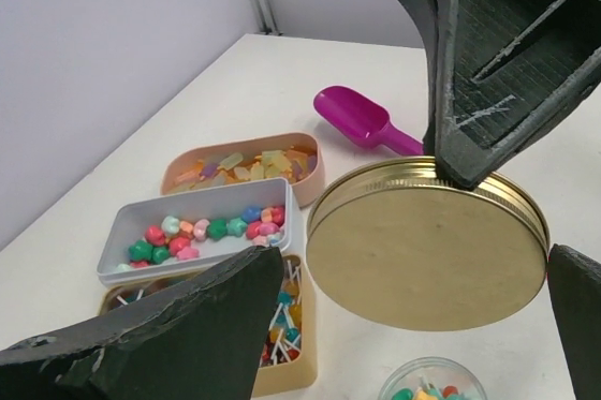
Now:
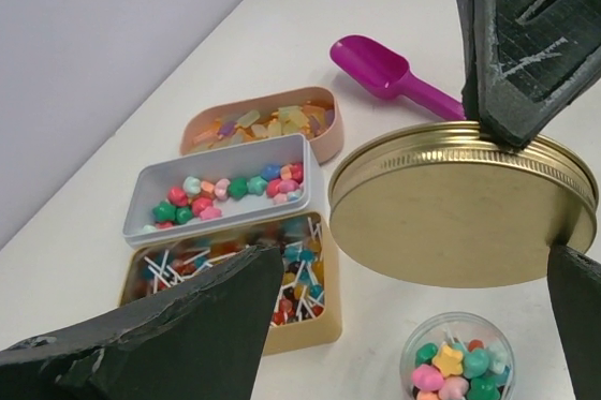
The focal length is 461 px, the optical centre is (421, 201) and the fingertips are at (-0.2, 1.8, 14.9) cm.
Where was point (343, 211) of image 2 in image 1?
[318, 242]
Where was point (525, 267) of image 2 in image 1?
[490, 305]
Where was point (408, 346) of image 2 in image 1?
[383, 392]
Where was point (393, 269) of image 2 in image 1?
[366, 308]
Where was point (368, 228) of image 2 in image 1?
[341, 261]
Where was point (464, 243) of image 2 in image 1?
[430, 278]
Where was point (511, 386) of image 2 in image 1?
out of view
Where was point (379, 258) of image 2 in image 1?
[352, 296]
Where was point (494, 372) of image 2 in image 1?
out of view
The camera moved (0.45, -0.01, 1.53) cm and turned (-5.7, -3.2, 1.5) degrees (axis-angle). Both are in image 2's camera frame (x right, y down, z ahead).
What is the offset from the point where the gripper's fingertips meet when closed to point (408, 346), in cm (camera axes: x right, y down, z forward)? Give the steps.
Match in image 1: (383, 392)
Lens distortion: small
Without the rotation = (383, 392) rotated by (5.7, 3.2, -1.5) degrees = (414, 340)
Shift in x = 414 − 408 = 6 px, too small to triangulate
Estimated depth ≈ 39.6 cm
Right of the camera = (x − centre x) × depth ÷ focal length = (408 − 421) × 39.6 ÷ 461 = -1.1 cm
Down from the camera = (y − centre y) × depth ÷ focal length = (346 − 201) × 39.6 ÷ 461 = 12.5 cm
From the fingertips = (right, down, depth) − fingertips = (-1.1, 12.5, 39.6) − (-0.2, 1.8, 14.9) = (-0.9, 10.7, 24.7) cm
Between the fingers? no
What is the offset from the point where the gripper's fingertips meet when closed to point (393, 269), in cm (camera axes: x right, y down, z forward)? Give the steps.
Match in image 1: (366, 308)
Lens distortion: small
Without the rotation = (366, 308) rotated by (5.7, 3.2, -1.5) degrees = (395, 261)
Shift in y = 261 − 269 = -8 px, too small to triangulate
Estimated depth ≈ 15.6 cm
Right of the camera = (x − centre x) × depth ÷ focal length = (393 − 421) × 15.6 ÷ 461 = -0.9 cm
Down from the camera = (y − centre y) × depth ÷ focal length = (269 − 201) × 15.6 ÷ 461 = 2.3 cm
From the fingertips = (right, down, depth) − fingertips = (-0.9, 2.3, 15.6) − (-0.2, 1.8, 14.9) = (-0.7, 0.5, 0.7) cm
Between the fingers? yes
